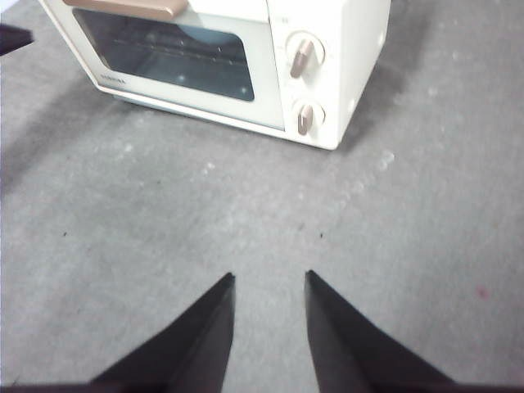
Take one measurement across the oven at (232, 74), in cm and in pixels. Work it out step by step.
Actual size ≈ 37.7 cm
Endpoints: (87, 74), (370, 74)
Apparent size = 370 − 87 = 283 px
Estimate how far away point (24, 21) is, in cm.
72.3
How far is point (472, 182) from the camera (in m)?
0.411
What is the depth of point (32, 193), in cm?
47.9
